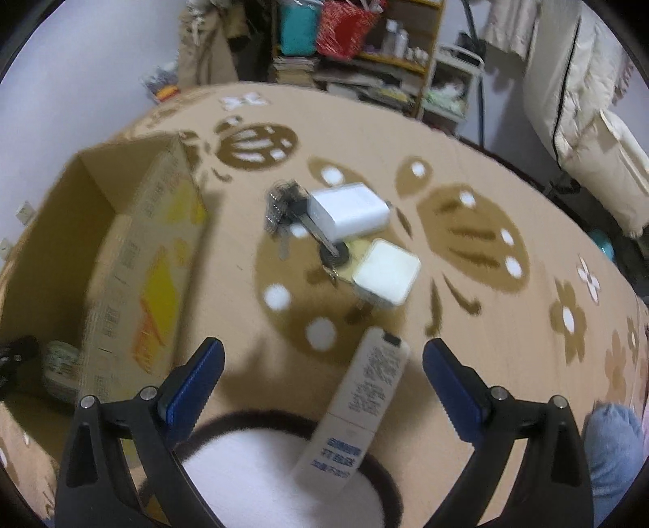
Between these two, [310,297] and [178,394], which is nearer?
[178,394]

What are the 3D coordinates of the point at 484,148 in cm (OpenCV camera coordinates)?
(85.8, -65.1, 101.7)

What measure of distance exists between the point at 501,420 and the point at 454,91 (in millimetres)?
1111

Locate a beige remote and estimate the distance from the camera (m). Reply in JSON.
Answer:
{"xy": [357, 406], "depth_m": 0.154}

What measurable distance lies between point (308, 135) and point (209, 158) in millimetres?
139

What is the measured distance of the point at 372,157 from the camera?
302 millimetres

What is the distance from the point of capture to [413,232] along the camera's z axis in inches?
9.80

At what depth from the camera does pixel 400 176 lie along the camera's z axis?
28.8 cm

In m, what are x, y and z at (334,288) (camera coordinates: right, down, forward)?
(0.009, 0.016, 0.215)

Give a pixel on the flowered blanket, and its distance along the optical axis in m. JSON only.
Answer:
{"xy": [507, 345], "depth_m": 0.189}

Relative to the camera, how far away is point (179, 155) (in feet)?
0.51

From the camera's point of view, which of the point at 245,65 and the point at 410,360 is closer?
the point at 410,360

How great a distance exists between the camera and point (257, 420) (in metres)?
0.16

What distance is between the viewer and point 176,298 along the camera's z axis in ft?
0.59

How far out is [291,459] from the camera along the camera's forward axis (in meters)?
0.14

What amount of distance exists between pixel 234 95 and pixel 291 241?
401 millimetres

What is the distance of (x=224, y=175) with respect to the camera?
26.7 cm

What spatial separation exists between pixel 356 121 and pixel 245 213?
25.3 cm

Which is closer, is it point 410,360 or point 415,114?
point 410,360
